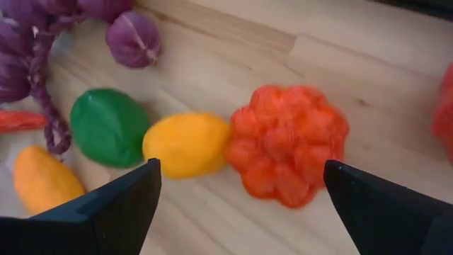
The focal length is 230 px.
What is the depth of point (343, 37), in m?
0.166
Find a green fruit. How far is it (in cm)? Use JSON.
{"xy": [109, 117], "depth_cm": 19.5}
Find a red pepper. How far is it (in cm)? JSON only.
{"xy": [16, 120], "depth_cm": 32.1}
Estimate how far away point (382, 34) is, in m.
0.156
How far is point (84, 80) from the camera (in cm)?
29.9
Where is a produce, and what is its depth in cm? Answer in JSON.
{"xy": [186, 140], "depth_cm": 16.5}
